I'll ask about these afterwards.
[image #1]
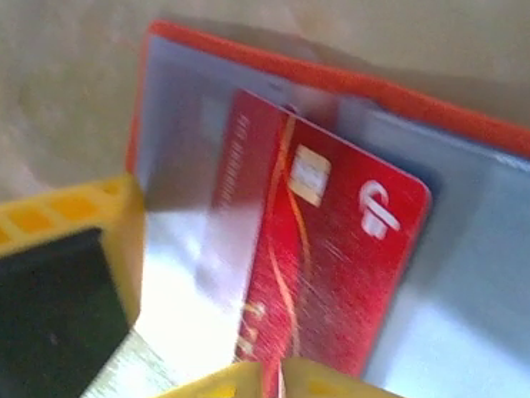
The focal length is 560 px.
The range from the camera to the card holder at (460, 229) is 0.107 m.
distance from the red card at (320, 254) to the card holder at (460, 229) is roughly 0.036 m
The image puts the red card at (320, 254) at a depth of 0.133 m.
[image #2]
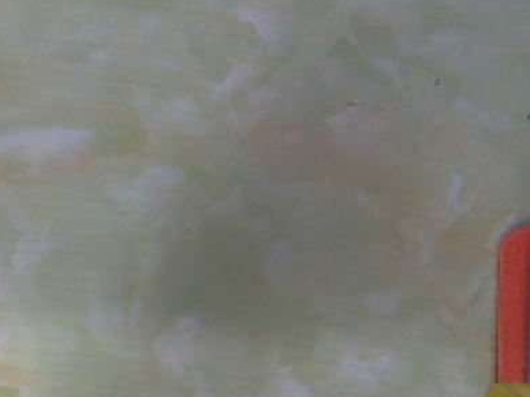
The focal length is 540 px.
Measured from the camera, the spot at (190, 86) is 0.135 m away.
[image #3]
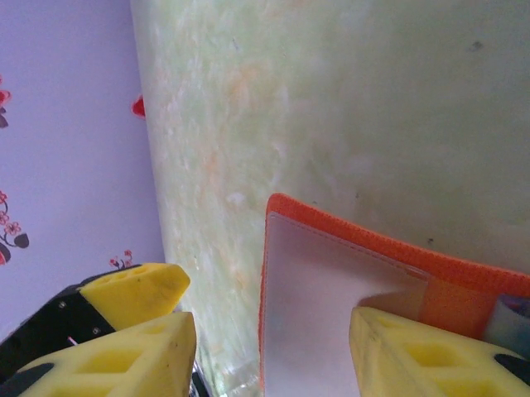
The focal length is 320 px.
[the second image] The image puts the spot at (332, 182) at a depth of 0.143 m.
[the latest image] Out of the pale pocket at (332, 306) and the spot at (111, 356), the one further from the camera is the pale pocket at (332, 306).
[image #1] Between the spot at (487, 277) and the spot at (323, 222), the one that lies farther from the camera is the spot at (323, 222).
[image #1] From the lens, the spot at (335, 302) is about 0.133 m away.
